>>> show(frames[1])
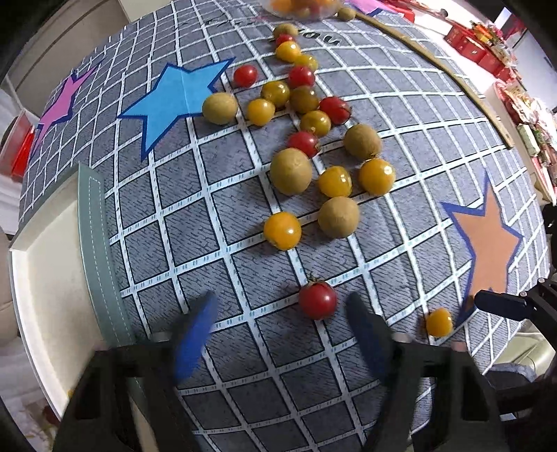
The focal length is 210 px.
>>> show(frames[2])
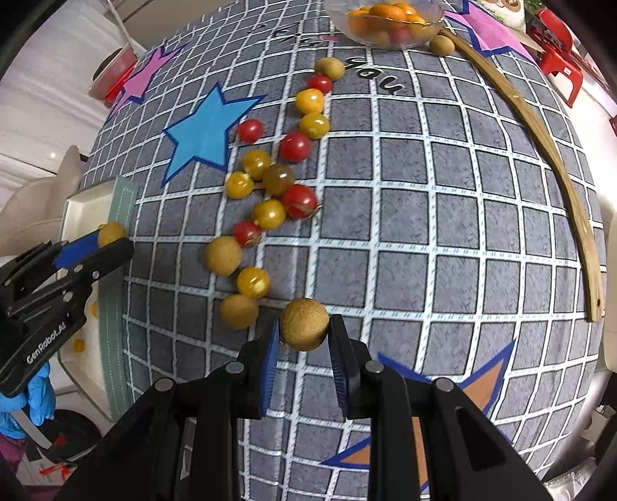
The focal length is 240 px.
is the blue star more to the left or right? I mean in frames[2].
left
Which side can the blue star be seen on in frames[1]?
left
